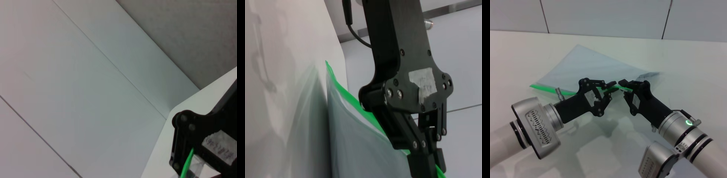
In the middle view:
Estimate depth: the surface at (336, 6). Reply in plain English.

It's about 0.770 m away.

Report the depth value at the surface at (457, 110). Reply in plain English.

It's roughly 0.513 m from the lens.

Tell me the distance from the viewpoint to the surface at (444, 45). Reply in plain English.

About 0.691 m.

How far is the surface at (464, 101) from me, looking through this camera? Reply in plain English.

It's about 0.530 m away.

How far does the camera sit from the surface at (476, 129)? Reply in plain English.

It's about 0.472 m away.

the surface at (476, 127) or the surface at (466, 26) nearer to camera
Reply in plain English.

The closer one is the surface at (476, 127).

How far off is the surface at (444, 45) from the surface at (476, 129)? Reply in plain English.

Roughly 0.310 m.

